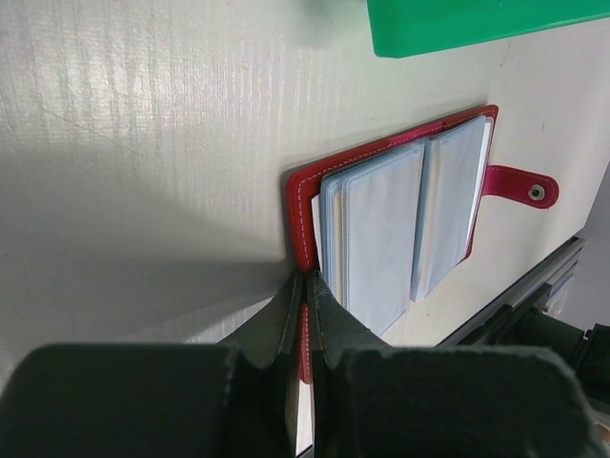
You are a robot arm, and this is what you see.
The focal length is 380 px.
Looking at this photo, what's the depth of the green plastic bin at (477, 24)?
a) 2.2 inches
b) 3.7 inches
b
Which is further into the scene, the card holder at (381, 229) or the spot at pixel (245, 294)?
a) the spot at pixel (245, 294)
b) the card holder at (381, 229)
b
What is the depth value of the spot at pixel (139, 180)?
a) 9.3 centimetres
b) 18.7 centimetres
a
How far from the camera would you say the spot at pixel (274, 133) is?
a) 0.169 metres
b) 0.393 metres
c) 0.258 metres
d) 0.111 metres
d
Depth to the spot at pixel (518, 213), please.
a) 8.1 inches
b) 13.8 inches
b
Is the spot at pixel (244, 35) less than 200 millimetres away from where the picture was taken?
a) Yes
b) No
a
